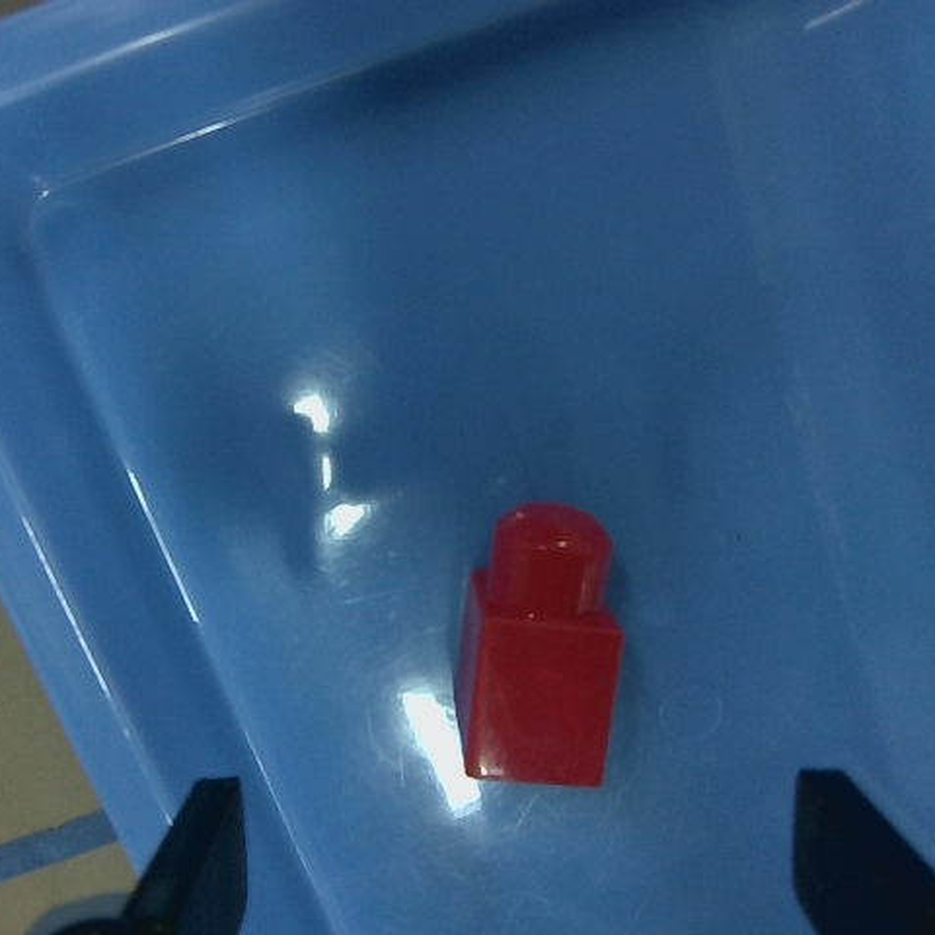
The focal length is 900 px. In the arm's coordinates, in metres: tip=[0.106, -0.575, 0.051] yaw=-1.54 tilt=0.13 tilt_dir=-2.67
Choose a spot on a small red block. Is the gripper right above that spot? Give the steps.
Small red block: at (544, 647)
Going straight down, the gripper lands at: (495, 718)
Gap right in the image ~ 0.010 m
Gap up in the image ~ 0.015 m
Image right, in the arm's axes = (cos(yaw), sin(yaw)) = (cos(-1.54), sin(-1.54)) = (0.031, -1.000)
Image up, in the arm's axes = (-sin(yaw), cos(yaw)) = (1.000, 0.031)
Move = gap right * image right + gap up * image up = 0.010 * (0.031, -1.000) + 0.015 * (1.000, 0.031) = (0.015, -0.010) m
New position = tip + move = (0.106, -0.575) + (0.015, -0.010) = (0.121, -0.585) m
Length of the move = sqrt(0.015**2 + (-0.010)**2) = 0.018 m
Lined up (within 0.02 m)? 0.018 < 0.02, so yes
